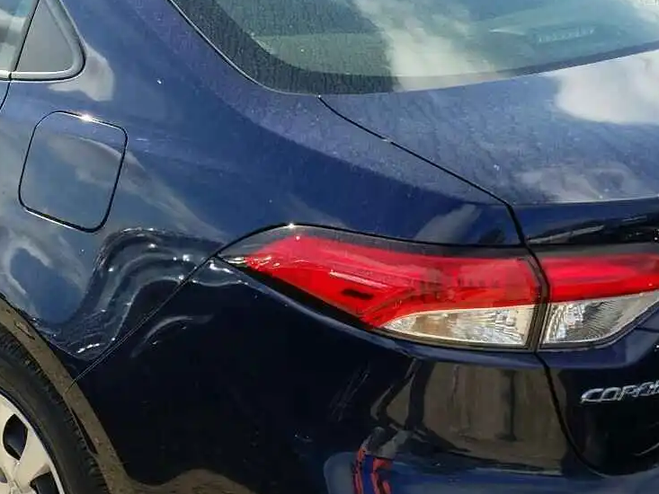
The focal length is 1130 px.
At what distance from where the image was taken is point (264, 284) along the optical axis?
1669 mm

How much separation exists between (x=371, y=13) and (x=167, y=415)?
0.86 metres

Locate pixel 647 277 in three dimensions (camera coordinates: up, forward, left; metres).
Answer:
(-0.04, 1.66, -0.45)

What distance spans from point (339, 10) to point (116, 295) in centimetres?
69

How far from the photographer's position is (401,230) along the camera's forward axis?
161 centimetres

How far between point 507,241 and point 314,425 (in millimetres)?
384

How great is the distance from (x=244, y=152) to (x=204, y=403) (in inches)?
15.5

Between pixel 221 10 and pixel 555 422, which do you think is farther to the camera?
pixel 221 10

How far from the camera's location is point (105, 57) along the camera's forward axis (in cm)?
195

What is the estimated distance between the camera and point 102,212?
72.9 inches

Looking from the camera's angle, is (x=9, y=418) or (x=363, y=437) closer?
(x=363, y=437)

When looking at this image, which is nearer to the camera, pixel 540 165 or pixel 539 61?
pixel 540 165

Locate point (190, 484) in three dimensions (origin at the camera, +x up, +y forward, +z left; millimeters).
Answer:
(-379, 1782, 222)

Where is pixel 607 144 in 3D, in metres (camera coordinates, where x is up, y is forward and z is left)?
(0.16, 1.78, -0.43)

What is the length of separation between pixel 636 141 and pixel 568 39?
0.48m

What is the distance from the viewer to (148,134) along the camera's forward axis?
1.84 metres

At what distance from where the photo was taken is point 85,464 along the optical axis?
1923 millimetres

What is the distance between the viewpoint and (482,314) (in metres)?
1.61

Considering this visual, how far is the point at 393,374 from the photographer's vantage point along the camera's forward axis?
161 centimetres

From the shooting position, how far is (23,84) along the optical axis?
2.06m

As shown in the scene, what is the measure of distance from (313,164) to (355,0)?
1.89 feet
